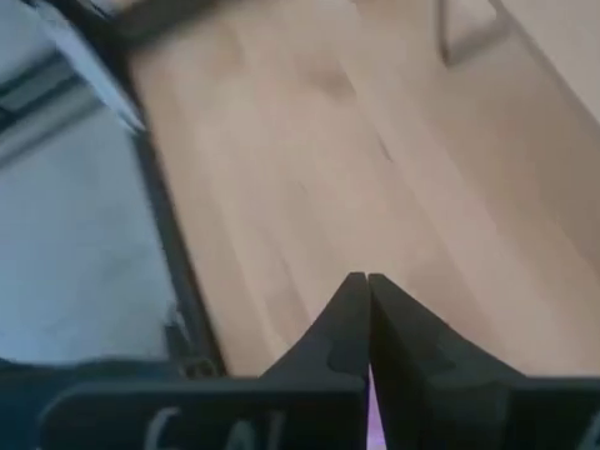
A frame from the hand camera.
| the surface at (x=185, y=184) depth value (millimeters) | 484 |
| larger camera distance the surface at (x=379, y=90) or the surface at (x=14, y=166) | surface at (x=14, y=166) |
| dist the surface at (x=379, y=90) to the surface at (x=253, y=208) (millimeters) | 185 |
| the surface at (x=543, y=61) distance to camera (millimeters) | 368 |
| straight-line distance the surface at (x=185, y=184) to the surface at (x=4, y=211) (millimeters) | 284 |
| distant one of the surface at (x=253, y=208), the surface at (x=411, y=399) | surface at (x=253, y=208) |
